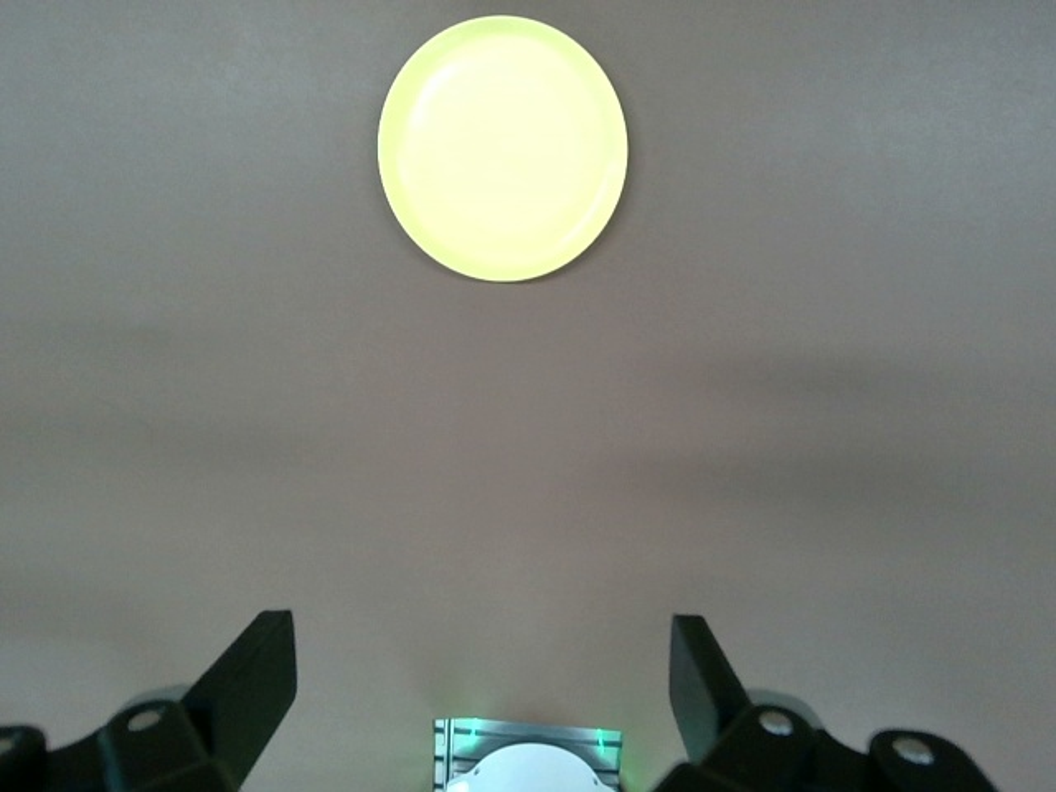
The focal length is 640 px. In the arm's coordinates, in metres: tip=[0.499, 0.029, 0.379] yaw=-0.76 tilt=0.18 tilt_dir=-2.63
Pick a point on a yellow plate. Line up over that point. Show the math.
Yellow plate: pixel (504, 131)
Spot straight below the gripper: (538, 340)
Error right in the image ≈ -0.024 m
Error up in the image ≈ 0.162 m
Image right, in the arm's axes = (cos(yaw), sin(yaw)) = (cos(-0.76), sin(-0.76)) = (0.725, -0.689)
Image up, in the arm's axes = (-sin(yaw), cos(yaw)) = (0.689, 0.725)
Move = error right × image right + error up × image up = -0.024 × (0.725, -0.689) + 0.162 × (0.689, 0.725) = (0.094, 0.134) m
Goal = tip + move = (0.499, 0.029) + (0.094, 0.134) = (0.593, 0.163) m
Distance to move = √(0.094² + 0.134²) = 0.164 m
Lined up to begin with (within 0.02 m)? 0.164 ≥ 0.02, so no
